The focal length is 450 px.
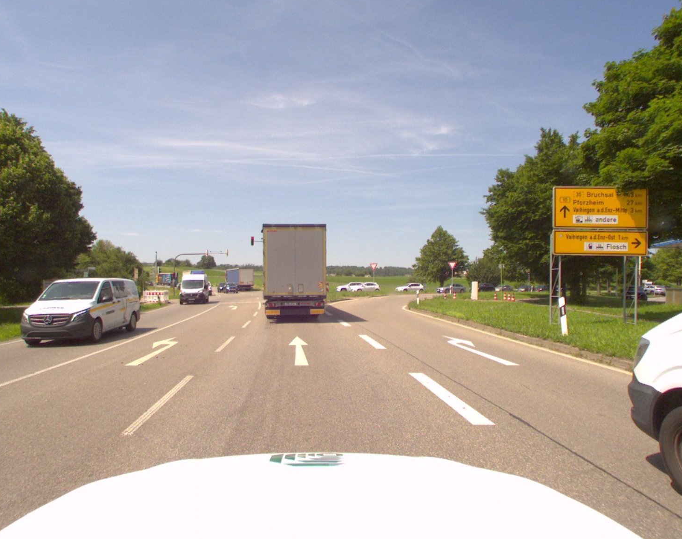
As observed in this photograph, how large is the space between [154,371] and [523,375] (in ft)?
20.9

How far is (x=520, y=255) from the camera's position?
1373 inches

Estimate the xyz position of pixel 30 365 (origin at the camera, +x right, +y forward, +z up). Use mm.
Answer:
(-6167, 8377, -1877)

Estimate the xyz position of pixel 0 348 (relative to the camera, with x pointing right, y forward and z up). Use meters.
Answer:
(-9.15, 11.28, -2.09)

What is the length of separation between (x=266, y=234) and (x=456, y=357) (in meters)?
9.80

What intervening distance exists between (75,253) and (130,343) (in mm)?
14366

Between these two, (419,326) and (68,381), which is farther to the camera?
(419,326)

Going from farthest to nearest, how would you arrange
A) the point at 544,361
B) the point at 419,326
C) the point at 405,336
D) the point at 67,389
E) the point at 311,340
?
the point at 419,326
the point at 405,336
the point at 311,340
the point at 544,361
the point at 67,389

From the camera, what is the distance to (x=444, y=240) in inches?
3004

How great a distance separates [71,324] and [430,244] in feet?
229

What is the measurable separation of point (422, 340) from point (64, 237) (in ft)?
57.3

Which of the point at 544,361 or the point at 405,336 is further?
the point at 405,336

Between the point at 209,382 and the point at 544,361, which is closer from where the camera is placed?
the point at 209,382

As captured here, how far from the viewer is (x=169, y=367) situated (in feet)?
26.9

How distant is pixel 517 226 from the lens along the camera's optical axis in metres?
32.5

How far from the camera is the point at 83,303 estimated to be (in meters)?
12.0

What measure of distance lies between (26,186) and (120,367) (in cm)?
1583

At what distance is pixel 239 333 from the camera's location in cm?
1419

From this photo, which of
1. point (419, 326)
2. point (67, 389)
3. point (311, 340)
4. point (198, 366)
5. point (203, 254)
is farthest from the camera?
point (203, 254)

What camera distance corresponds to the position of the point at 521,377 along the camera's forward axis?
7632 millimetres

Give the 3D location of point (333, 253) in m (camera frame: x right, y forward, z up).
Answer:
(-0.34, 17.96, 0.61)

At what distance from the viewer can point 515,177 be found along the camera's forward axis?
114 feet

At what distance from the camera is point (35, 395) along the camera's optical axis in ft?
19.4
